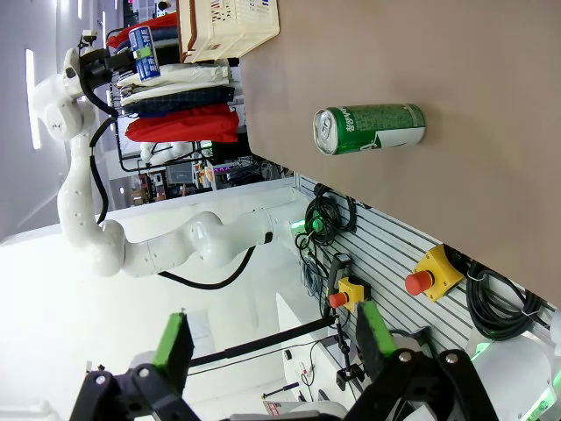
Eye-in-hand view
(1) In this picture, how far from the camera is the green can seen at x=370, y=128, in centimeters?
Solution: 32.3 cm.
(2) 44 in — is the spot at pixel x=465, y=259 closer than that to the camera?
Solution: Yes.
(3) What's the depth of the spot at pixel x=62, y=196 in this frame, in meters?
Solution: 0.676 m.
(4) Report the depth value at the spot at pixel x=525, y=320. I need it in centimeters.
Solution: 33.8 cm.
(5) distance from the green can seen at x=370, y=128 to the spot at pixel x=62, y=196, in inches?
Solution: 29.4 in.
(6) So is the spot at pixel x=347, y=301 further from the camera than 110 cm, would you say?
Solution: No.
